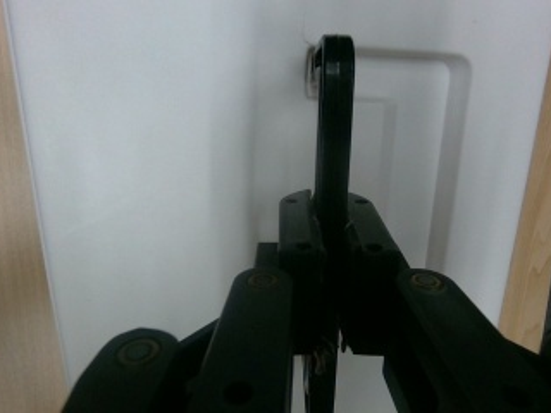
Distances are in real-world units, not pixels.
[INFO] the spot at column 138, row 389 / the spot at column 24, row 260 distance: 28 cm
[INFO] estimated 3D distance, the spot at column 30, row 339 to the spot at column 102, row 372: 30 cm
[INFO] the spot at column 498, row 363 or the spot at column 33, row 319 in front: the spot at column 498, row 363
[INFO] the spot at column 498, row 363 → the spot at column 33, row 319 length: 33 cm
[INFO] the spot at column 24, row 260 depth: 28 cm
